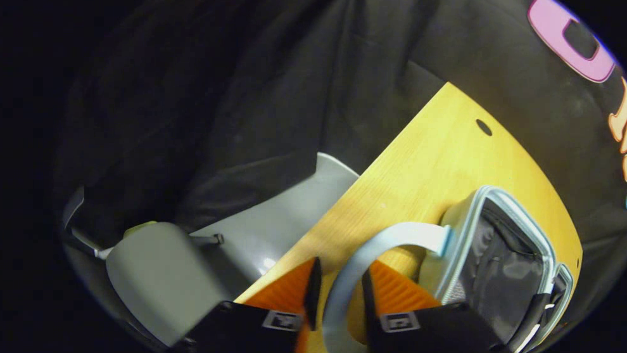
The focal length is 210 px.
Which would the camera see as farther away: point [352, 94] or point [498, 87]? point [352, 94]
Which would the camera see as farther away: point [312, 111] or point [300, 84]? point [312, 111]
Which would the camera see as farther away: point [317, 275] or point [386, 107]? point [386, 107]
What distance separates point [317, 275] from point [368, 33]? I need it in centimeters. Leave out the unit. 65.0
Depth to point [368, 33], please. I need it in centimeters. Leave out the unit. 43.6
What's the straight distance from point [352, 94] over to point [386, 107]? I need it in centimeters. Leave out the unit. 13.3
